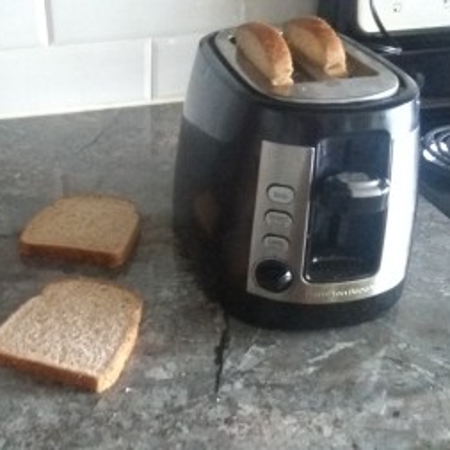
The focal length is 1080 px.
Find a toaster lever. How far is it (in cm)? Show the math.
Location: (354, 192)
Edge pixels: (321, 191), (388, 192)
Span in pixels = sqrt((388 - 321)**2 + (192 - 191)**2) = 67 px
True span ~ 4.9 cm
Depth = focal length * true span / span in pixels = 1080 * 4.9 / 67 = 79.0 cm
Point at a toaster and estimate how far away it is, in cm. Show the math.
Location: (297, 185)
Edge pixels: (233, 29), (322, 324)
Span in pixels = sqrt((322 - 233)**2 + (324 - 29)**2) = 308 px
True span ~ 23.5 cm
Depth = focal length * true span / span in pixels = 1080 * 23.5 / 308 = 82.4 cm
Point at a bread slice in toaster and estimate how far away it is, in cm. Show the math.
Location: (265, 52)
Edge pixels: (244, 24), (290, 84)
Span in pixels = sqrt((290 - 244)**2 + (84 - 24)**2) = 76 px
True span ~ 5.9 cm
Depth = focal length * true span / span in pixels = 1080 * 5.9 / 76 = 83.8 cm
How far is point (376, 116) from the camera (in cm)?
78.4
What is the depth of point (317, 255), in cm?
83.3
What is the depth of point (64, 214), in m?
1.01
